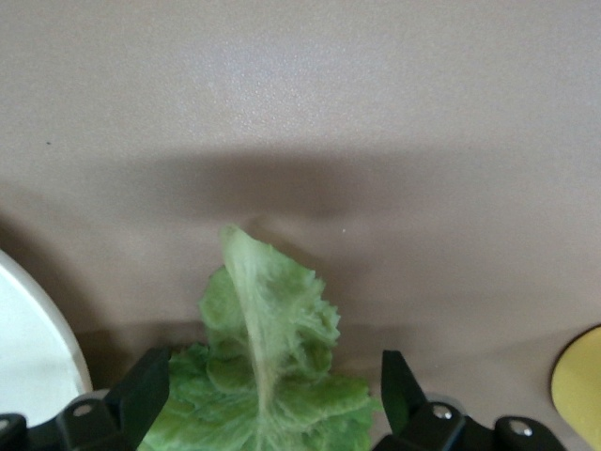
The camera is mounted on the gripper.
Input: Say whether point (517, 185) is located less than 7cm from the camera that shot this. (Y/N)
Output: N.
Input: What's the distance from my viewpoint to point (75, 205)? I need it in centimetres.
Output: The camera is 15.6cm from point (75, 205).
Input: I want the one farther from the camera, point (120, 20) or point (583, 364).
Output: That's point (583, 364).
